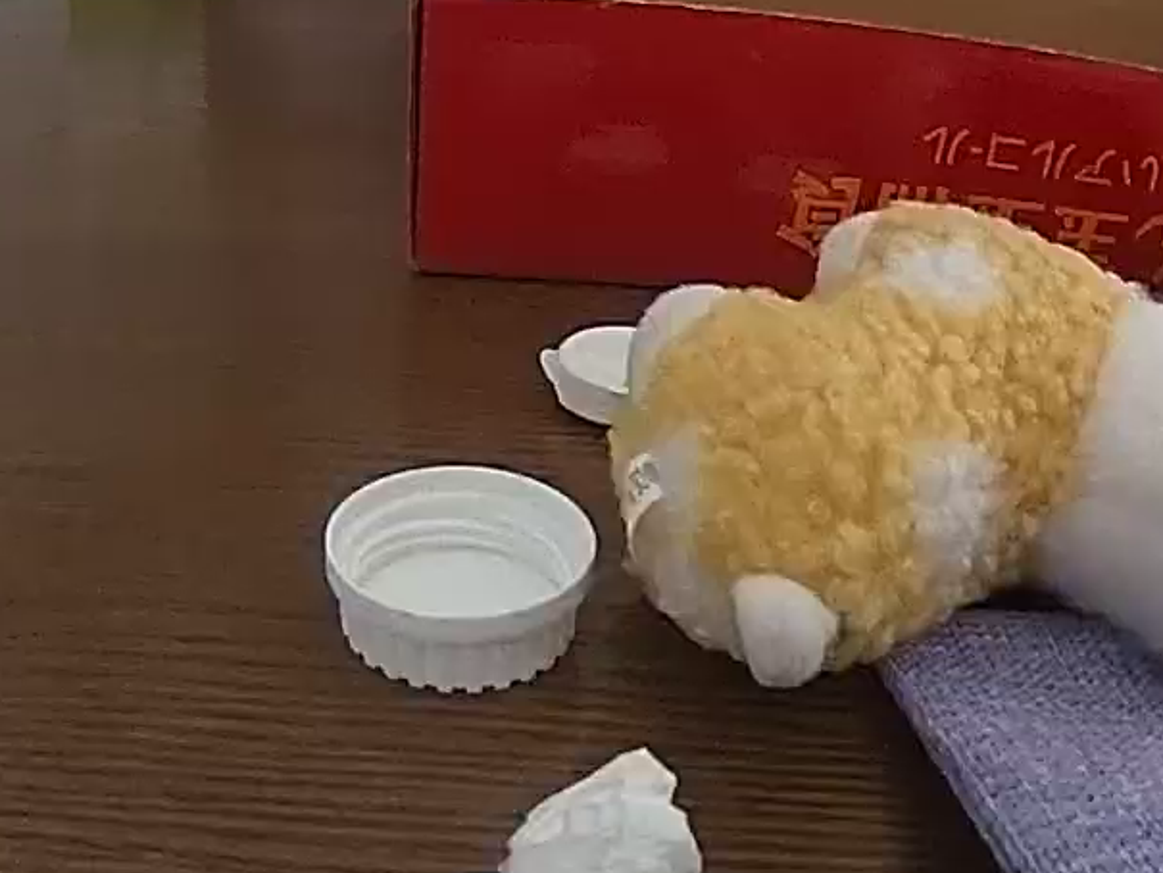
**Question:** If the image were rotated 180 degrees, which side would the plush toy be on, left or right?
**Answer:** left

**Question:** Sweeping your gaze from the left side of the picture, which of the white screw cap at pixel 458,573 or the plush toy would you notice later?
**Answer:** the plush toy

